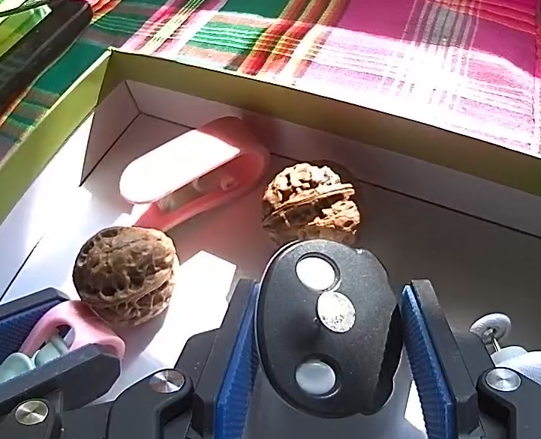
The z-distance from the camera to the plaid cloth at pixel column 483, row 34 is 18.4 centimeters.
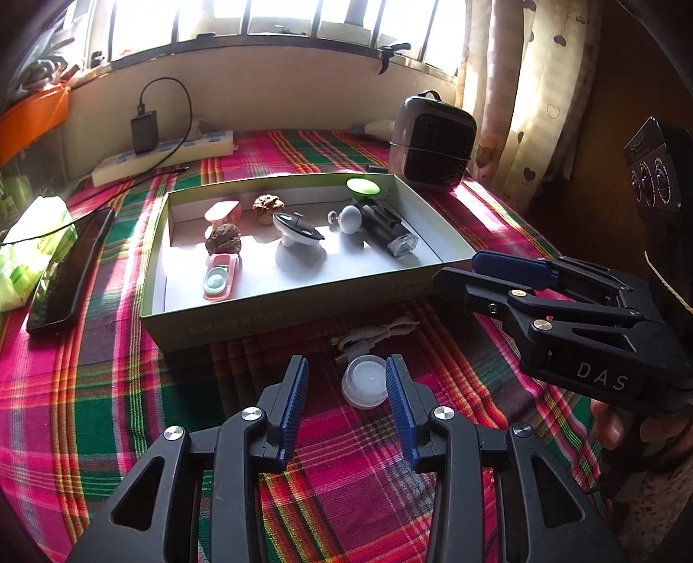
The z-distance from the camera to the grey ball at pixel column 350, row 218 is 22.8 centimeters.
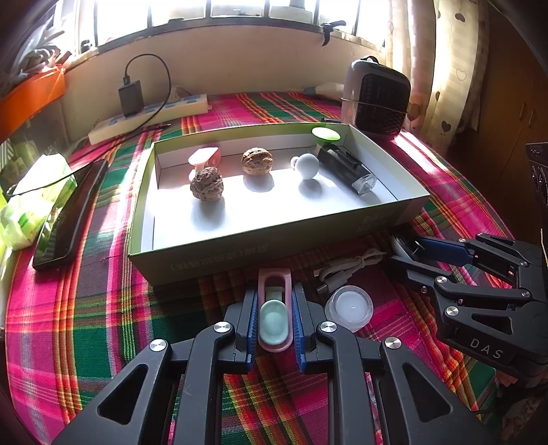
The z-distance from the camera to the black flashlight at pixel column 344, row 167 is 19.6 centimeters.
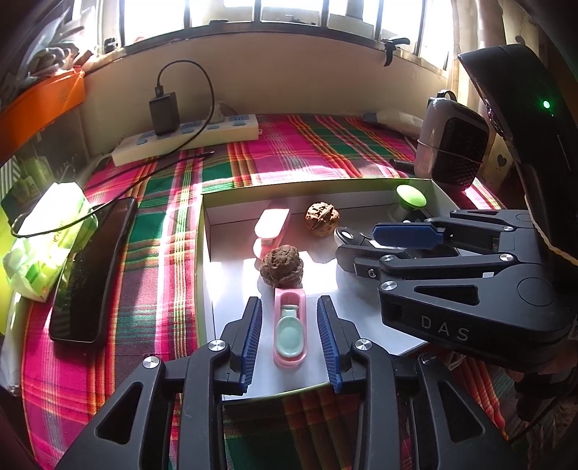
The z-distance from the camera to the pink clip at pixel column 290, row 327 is 11.0 centimeters.
